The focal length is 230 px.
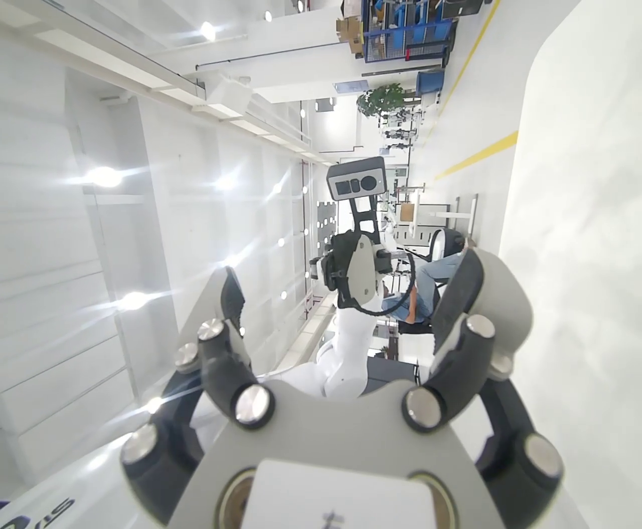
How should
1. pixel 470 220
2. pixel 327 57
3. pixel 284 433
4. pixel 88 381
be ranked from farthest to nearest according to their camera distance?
pixel 327 57 → pixel 88 381 → pixel 470 220 → pixel 284 433

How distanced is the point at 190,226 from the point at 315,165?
15.308ft

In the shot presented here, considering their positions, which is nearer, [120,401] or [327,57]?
[120,401]

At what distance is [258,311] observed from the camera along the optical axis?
5837mm

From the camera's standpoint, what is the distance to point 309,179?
778.2 cm

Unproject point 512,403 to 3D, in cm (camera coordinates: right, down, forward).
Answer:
(5.1, 4.6, 6.6)

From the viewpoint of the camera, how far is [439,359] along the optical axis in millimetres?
69

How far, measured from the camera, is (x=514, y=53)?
187.3 centimetres

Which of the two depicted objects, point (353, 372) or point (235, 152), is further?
point (235, 152)

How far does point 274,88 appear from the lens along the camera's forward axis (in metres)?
5.01

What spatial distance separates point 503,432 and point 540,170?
0.43 meters

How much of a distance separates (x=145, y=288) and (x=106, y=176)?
186.6 centimetres

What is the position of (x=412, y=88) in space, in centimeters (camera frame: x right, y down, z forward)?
(159.8, -354.4, 495.0)

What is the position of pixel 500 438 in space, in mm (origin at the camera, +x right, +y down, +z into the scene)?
(45, 54, 63)

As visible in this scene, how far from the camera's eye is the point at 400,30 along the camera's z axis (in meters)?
3.80

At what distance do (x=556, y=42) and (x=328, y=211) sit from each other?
24.694ft

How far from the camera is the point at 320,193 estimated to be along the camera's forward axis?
7.84 meters

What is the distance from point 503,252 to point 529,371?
20.9cm

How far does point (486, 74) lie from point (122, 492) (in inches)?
144.34

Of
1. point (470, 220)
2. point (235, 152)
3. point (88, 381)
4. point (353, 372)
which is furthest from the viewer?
point (235, 152)

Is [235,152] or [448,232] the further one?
[235,152]

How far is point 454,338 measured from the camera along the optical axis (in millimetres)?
71

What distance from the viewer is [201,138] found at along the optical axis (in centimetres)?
461.0
